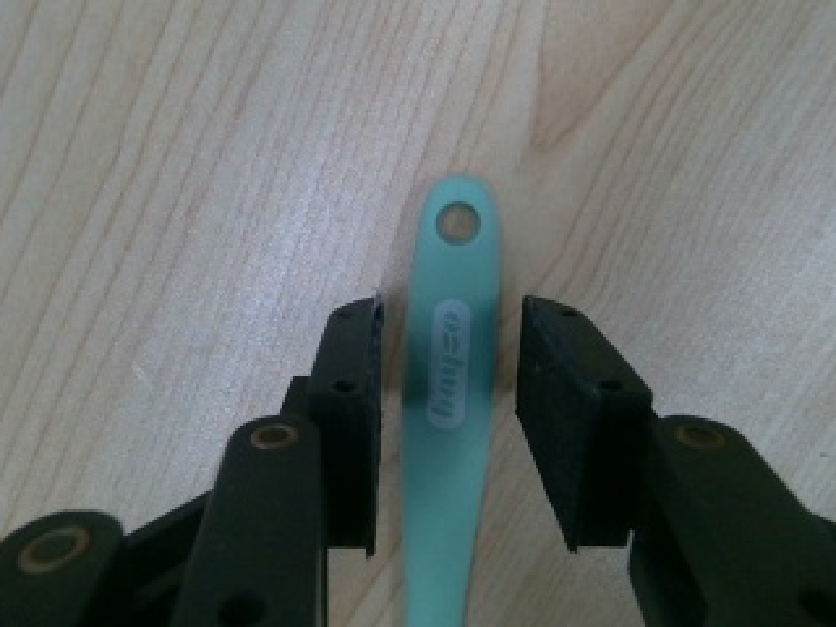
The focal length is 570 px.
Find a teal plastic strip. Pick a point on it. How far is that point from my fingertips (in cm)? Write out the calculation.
Where the fingertips would meet: pixel (440, 351), depth ≈ 11.4 cm
Teal plastic strip: pixel (455, 267), depth ≈ 10.8 cm
Forward = object depth - fingertip depth = 10.8 - 11.4 = -0.6 cm
Right of the fingertips ≈ 0.3 cm
Down from the fingertips ≈ -1.6 cm
Total distance = √(forward² + right² + down²) = √((-0.6)² + 0.3² + (-1.6)²) = 1.7 cm
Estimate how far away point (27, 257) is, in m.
0.116
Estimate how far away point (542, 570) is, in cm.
12.0
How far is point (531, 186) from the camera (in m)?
0.108
